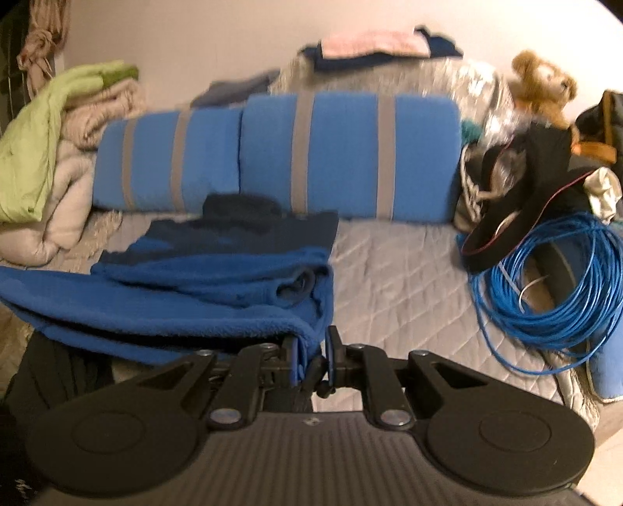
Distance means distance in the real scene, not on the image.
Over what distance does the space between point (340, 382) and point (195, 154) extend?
0.841m

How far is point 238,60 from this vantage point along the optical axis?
2.933 ft

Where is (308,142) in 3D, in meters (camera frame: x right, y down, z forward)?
(-0.008, -0.312, 0.704)

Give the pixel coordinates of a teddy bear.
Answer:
(543, 88)

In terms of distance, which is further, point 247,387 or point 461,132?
point 461,132

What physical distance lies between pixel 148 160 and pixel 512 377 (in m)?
1.056

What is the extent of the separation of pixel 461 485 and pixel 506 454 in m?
0.012

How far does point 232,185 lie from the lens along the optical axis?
0.796 m

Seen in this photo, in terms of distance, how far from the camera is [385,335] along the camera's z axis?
43.9cm

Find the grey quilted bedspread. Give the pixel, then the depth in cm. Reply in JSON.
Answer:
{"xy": [389, 280], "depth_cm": 54.6}

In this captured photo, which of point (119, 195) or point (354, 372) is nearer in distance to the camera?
point (354, 372)

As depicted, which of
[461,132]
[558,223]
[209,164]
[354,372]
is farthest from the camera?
[209,164]

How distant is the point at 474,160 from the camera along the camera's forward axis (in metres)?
0.614

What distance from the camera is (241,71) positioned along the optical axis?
36.18 inches

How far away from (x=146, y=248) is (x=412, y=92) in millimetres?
814

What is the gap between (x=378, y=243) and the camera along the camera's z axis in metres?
0.647

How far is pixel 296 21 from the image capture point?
0.771 m

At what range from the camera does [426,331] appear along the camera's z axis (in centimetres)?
43.5

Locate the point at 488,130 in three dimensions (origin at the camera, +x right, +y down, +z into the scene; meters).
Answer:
(0.446, -0.336, 0.580)
